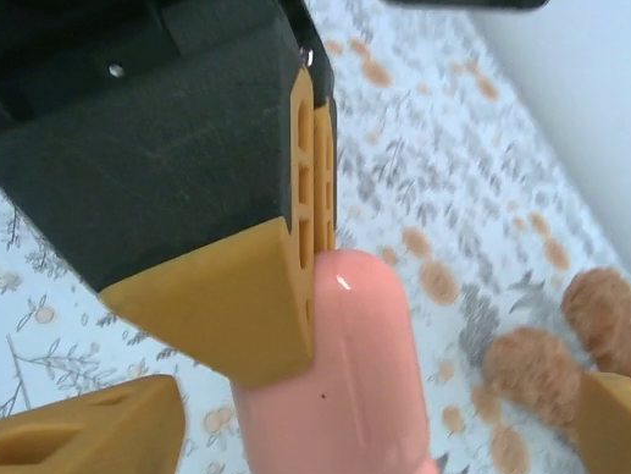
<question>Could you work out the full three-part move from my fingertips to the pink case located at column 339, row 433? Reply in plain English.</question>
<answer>The end effector reaches the pink case with its fingertips after moving 0.9 cm to the left, 1.7 cm down and 0.6 cm forward.</answer>
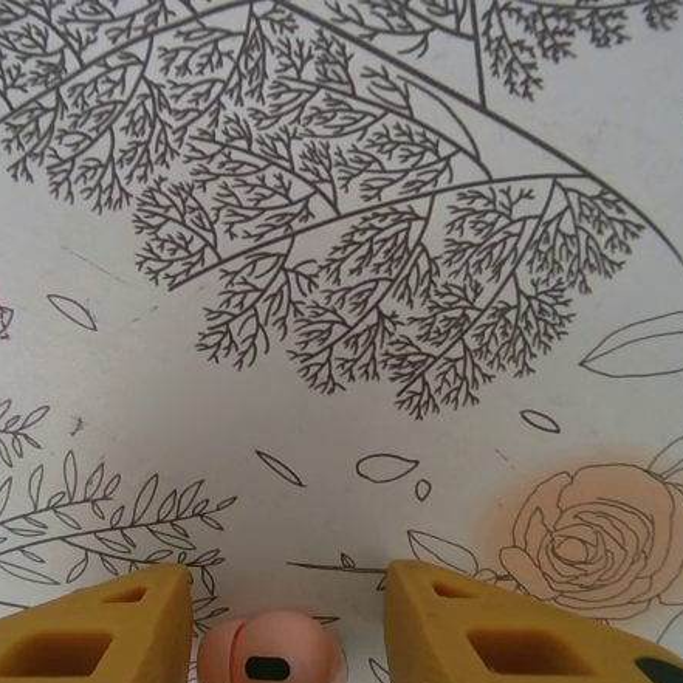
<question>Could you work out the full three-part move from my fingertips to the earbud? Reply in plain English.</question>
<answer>The end effector reaches the earbud with its fingertips after moving 0.2 cm to the left, 0.4 cm down and 1.0 cm back.</answer>
